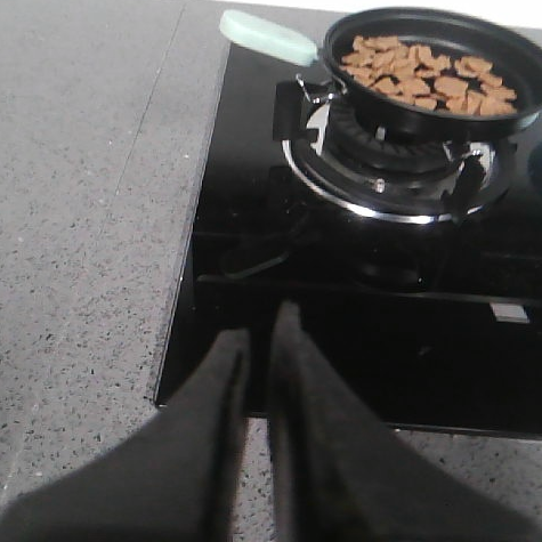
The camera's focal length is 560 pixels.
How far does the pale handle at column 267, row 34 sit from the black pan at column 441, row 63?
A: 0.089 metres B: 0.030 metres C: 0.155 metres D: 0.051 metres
C

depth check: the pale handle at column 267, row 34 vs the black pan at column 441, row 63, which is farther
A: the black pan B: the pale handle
A

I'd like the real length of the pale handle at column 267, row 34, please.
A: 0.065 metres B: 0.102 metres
A

